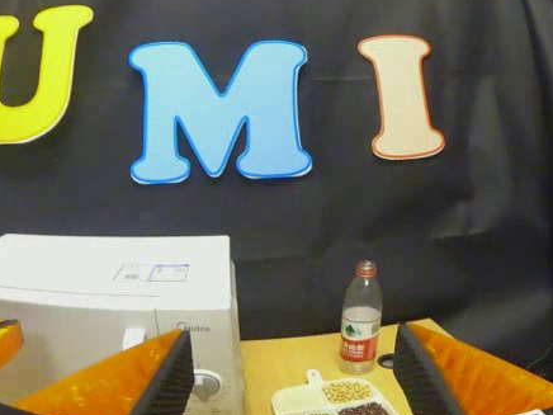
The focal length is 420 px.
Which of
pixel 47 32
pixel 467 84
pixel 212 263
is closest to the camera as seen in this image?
pixel 212 263

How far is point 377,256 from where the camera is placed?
81.6cm

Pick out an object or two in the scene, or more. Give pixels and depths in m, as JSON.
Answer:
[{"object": "food tray", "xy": [336, 411], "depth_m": 0.491}, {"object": "bottle", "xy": [359, 320], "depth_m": 0.599}]

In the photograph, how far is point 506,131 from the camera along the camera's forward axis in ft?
2.661

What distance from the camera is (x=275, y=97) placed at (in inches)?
29.68

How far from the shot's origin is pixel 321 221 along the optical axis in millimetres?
794

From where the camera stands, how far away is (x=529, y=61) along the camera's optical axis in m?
0.773

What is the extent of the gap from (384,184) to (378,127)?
0.133 metres

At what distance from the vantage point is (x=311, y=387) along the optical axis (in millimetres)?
553

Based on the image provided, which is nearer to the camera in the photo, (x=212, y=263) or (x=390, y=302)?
(x=212, y=263)

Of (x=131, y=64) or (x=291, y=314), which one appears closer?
(x=131, y=64)

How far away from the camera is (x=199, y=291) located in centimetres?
42.5

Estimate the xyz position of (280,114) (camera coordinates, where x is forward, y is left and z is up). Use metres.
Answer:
(0.760, -0.008, 0.201)

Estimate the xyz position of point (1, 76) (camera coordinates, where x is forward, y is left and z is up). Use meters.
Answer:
(0.643, 0.557, 0.278)

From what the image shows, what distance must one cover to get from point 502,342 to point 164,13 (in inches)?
43.59

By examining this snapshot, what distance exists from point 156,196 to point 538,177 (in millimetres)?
831

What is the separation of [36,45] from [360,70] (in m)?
0.672

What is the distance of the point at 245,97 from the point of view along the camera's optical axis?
0.744 meters
